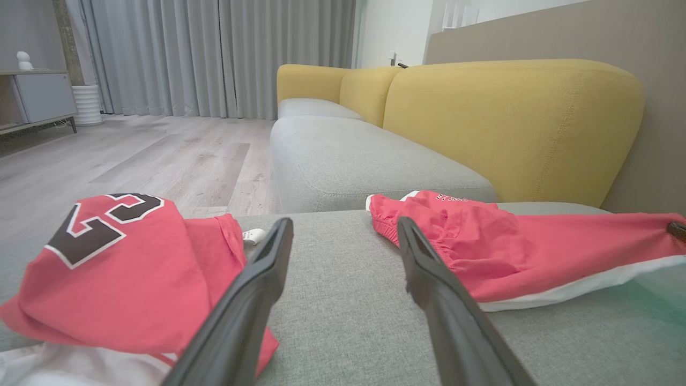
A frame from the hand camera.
From where the picture was taken, the spot at column 170, row 59 is about 290 cm away.
The estimated distance from the spot at column 244, row 369 to the spot at column 463, row 246 is 27 cm.
The spot at column 405, row 75 has a depth from the camera of 139 cm.
Measured point to point, the spot at column 405, row 75 and the spot at column 170, row 59 are 291 cm apart.
Straight-line distance, the spot at column 334, row 215 to the spot at column 305, row 335: 23 cm.
The spot at column 146, row 372 appears at a camera distance of 15 cm.
